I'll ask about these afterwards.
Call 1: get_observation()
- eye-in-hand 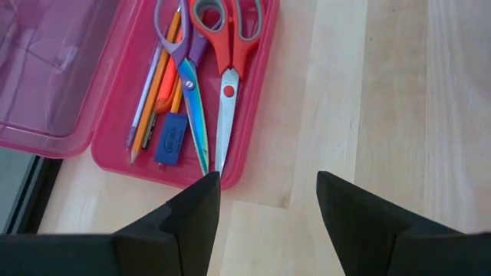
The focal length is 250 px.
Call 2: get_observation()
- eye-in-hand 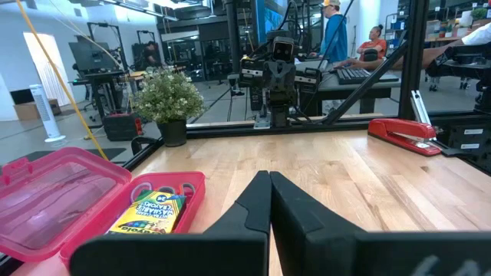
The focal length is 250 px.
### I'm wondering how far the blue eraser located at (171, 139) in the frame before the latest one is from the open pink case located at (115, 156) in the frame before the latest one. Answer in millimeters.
About 53 mm.

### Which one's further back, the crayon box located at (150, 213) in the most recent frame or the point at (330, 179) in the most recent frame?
The point at (330, 179) in the most recent frame, it's more distant.

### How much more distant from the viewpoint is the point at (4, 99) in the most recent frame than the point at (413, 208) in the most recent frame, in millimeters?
The point at (4, 99) in the most recent frame is farther by 4064 mm.

